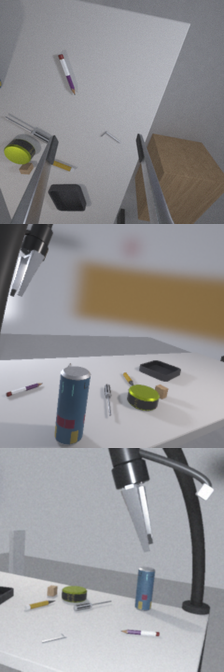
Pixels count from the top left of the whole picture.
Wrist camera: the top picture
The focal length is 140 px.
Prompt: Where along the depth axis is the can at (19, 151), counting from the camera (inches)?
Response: 17.2

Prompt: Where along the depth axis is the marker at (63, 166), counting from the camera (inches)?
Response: 19.3

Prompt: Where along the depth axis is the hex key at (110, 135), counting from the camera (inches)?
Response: 16.6

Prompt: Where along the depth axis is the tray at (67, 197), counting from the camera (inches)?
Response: 23.5

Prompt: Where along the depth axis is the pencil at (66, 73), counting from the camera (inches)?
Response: 13.1

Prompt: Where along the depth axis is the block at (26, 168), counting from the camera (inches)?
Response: 19.2

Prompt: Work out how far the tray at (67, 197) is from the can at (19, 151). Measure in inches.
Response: 11.9

